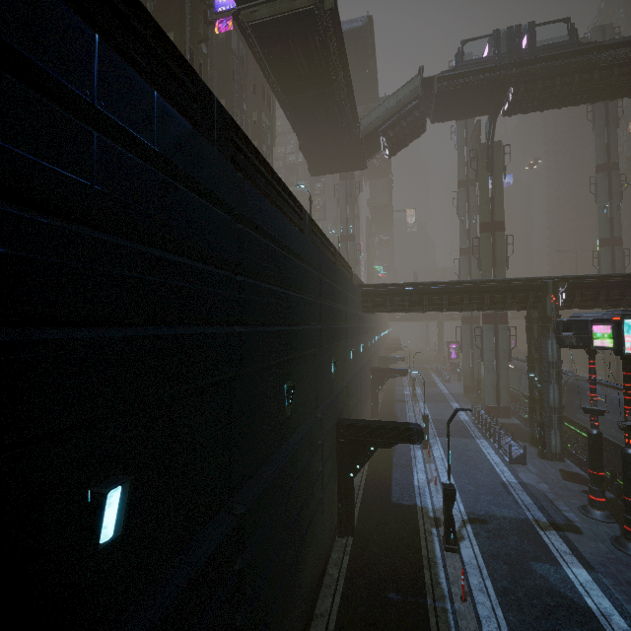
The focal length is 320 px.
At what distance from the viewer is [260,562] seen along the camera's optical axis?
616 cm

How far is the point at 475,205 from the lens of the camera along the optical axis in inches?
1620

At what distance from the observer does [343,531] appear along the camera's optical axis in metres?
13.5

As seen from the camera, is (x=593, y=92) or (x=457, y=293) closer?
(x=457, y=293)

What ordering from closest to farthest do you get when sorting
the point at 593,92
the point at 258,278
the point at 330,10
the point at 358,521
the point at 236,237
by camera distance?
the point at 236,237
the point at 258,278
the point at 358,521
the point at 330,10
the point at 593,92

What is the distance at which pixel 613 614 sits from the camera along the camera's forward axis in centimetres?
986

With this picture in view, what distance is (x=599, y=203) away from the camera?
37.8m

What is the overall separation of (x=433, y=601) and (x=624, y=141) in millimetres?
96232

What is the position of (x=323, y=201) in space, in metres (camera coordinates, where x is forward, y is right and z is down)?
(66.62, 1.77, -24.05)

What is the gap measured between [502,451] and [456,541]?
38.4ft

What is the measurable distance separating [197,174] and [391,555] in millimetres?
14808

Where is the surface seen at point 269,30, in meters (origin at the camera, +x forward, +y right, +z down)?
(18.19, -2.64, -16.45)

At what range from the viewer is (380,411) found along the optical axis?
33375 mm

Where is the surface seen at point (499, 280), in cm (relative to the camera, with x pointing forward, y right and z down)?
(2170, 1265, -241)

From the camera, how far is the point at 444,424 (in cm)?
2886

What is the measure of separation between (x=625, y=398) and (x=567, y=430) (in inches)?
544

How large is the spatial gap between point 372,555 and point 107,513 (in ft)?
42.1

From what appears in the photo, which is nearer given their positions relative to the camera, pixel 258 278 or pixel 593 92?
pixel 258 278

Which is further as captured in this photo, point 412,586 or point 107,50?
point 412,586

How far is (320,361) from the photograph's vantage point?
1219 cm

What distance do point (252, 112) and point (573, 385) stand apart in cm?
3722

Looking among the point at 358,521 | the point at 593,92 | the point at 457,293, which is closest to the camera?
the point at 358,521

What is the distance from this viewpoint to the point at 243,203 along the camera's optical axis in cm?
575
